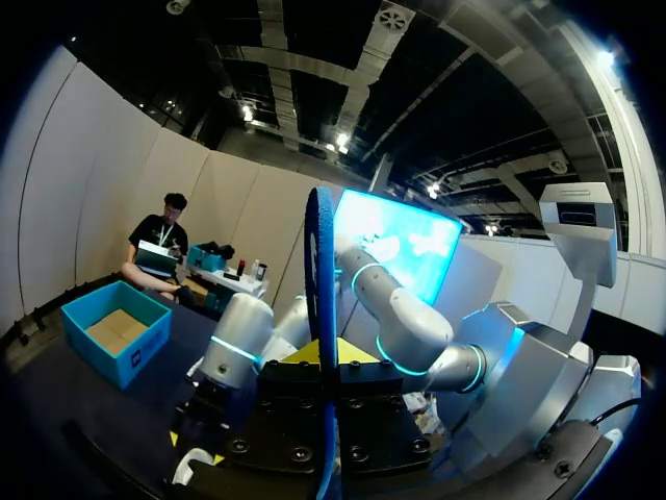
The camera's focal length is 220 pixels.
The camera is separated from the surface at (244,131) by 6.251 m.
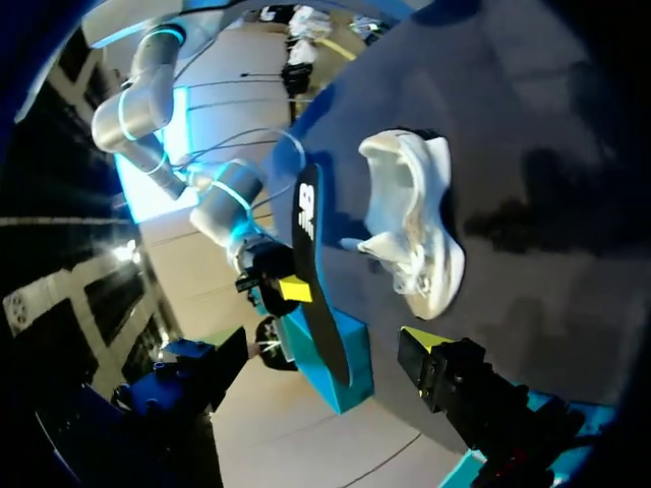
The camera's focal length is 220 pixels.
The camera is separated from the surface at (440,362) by 0.062 m.
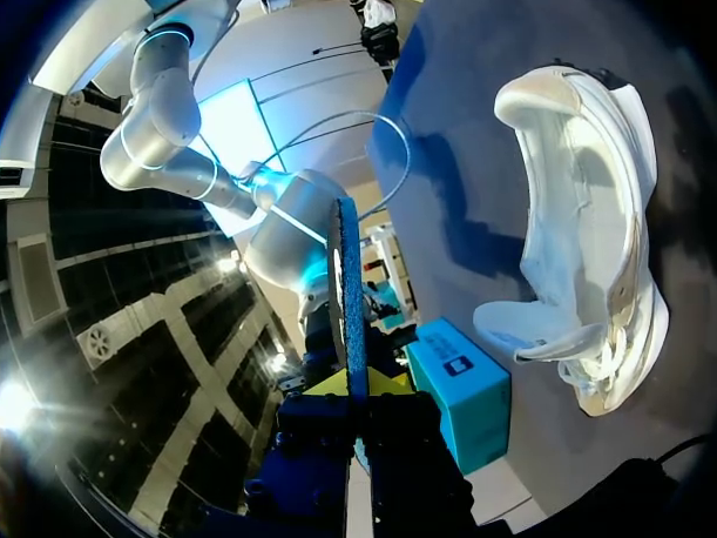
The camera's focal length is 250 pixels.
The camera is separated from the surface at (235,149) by 1.337 m.
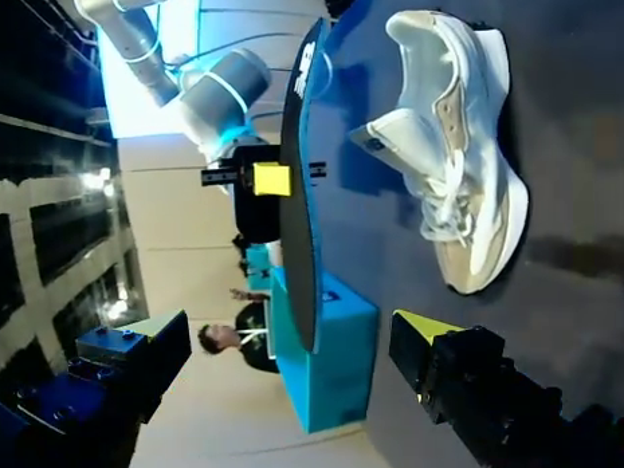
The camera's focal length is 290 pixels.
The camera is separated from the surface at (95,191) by 4.533 m.
